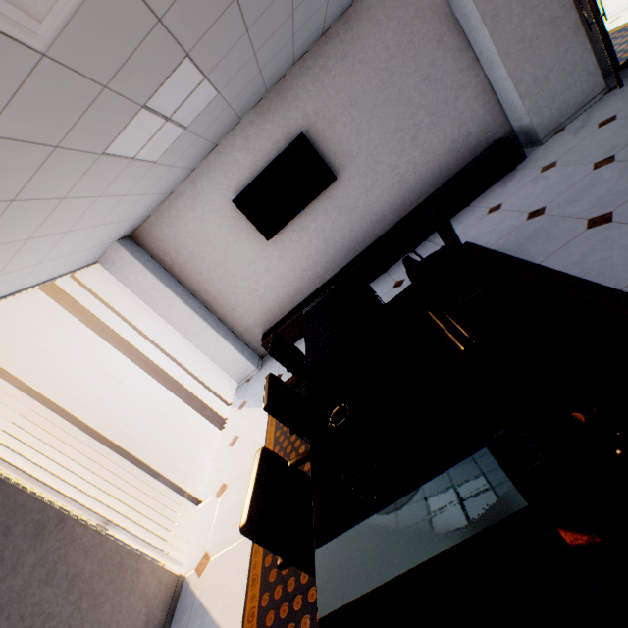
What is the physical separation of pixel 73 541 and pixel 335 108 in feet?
18.3

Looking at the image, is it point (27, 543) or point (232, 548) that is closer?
point (27, 543)

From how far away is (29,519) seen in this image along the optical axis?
7.61ft

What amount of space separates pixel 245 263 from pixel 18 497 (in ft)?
12.5

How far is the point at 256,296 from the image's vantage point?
5.49 metres

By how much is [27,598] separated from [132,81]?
3.46 metres

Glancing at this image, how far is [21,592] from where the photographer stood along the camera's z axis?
6.75 ft

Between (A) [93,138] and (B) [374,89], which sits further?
(B) [374,89]

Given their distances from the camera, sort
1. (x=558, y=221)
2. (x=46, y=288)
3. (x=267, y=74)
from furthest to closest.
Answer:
(x=46, y=288) > (x=267, y=74) > (x=558, y=221)

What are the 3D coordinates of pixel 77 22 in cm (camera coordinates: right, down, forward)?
(-108, -134, 144)

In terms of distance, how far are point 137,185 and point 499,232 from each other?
412 cm

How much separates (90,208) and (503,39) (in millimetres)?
5276

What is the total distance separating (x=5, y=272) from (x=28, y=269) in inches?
13.4

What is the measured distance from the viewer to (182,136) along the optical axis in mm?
3377

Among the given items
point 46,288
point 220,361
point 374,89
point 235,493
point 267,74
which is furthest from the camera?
point 220,361

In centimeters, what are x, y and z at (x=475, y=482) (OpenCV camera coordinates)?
(54, 57, 105)

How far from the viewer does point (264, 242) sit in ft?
16.9

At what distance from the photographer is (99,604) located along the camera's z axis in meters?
2.32

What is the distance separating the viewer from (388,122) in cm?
459

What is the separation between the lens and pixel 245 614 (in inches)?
85.1

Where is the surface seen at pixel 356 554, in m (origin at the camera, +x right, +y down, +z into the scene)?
(0.16, 0.88, 1.15)

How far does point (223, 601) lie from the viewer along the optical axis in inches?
94.1

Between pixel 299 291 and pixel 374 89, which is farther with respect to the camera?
pixel 299 291
